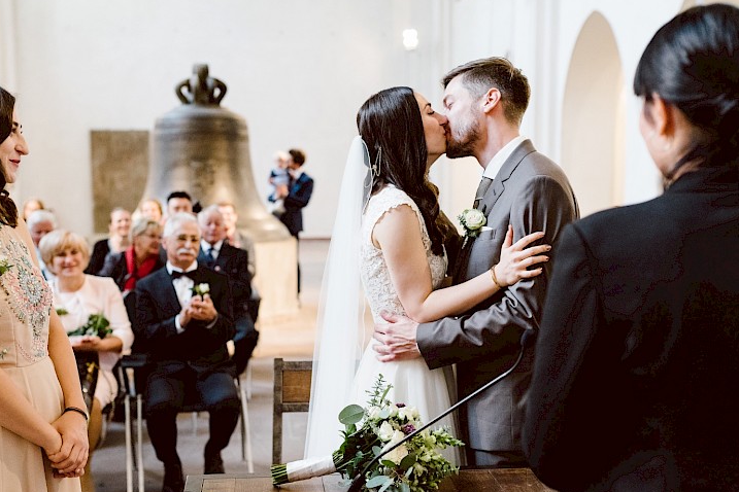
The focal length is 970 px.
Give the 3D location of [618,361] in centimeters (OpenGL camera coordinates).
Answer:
(31, -15, -121)

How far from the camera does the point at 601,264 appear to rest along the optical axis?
1.18 meters

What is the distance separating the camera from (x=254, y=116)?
1851cm

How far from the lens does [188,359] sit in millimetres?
5484

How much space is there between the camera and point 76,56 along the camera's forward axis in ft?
59.5

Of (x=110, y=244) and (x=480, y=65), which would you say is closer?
(x=480, y=65)

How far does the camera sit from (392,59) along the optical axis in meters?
18.6

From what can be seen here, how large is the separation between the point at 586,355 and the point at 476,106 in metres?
1.71

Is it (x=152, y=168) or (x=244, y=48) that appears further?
(x=244, y=48)

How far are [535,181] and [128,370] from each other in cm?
450

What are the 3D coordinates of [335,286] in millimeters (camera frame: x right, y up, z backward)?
(-108, -130, -3093)

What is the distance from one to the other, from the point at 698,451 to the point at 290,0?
18.1 meters

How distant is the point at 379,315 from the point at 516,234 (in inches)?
19.8

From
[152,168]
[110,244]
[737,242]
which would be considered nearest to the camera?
[737,242]

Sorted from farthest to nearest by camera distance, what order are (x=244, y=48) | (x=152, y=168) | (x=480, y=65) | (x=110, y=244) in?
(x=244, y=48)
(x=152, y=168)
(x=110, y=244)
(x=480, y=65)

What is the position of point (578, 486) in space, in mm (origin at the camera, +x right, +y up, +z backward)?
(280, -322, -1291)

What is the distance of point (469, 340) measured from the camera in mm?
2649

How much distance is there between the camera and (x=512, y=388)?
2.68 m

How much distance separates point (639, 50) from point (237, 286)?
14.5ft

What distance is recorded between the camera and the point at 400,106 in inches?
107

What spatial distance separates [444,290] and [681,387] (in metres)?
1.55

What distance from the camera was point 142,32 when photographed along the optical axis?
1829cm
